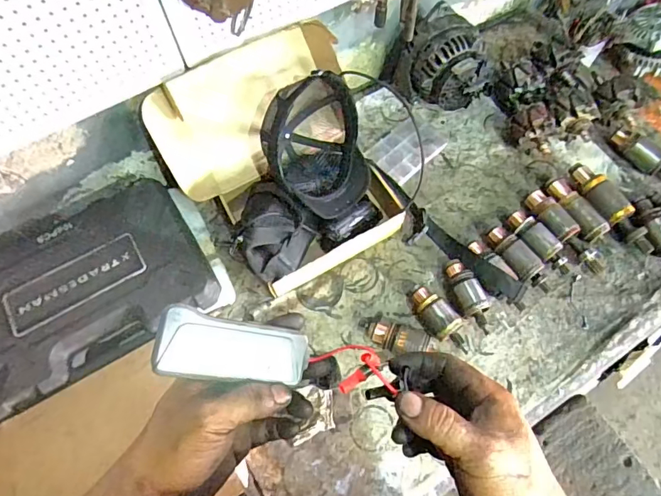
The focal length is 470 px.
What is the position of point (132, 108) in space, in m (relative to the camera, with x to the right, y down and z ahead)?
(-0.318, -0.224, 0.779)

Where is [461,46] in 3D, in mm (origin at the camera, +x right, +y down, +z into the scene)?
(251, -384, 891)

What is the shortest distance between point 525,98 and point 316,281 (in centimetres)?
57.3

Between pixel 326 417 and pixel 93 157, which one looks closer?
pixel 326 417

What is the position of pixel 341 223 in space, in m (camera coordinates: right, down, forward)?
(0.021, -0.043, 0.814)

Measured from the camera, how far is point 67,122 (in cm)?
72.0

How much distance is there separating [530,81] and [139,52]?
0.727 m

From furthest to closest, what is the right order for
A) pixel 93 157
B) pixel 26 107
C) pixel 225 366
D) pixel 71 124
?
pixel 93 157, pixel 71 124, pixel 26 107, pixel 225 366

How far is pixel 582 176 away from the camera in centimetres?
88.6

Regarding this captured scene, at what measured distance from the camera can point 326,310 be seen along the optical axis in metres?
0.826

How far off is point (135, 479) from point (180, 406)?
0.049 meters

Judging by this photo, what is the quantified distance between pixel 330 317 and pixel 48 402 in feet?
1.426

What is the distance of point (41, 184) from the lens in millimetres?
810

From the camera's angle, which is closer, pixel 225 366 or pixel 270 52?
pixel 225 366

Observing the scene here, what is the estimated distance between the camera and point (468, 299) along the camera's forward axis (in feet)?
2.574

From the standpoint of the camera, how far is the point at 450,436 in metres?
0.294

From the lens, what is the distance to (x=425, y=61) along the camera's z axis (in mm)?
920

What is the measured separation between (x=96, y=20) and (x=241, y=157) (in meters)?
0.303

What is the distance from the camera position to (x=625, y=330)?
794 millimetres

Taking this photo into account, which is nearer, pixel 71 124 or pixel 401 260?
pixel 71 124

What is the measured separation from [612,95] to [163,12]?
0.841 m

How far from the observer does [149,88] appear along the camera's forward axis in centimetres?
74.1

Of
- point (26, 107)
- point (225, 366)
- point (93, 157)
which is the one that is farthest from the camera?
point (93, 157)
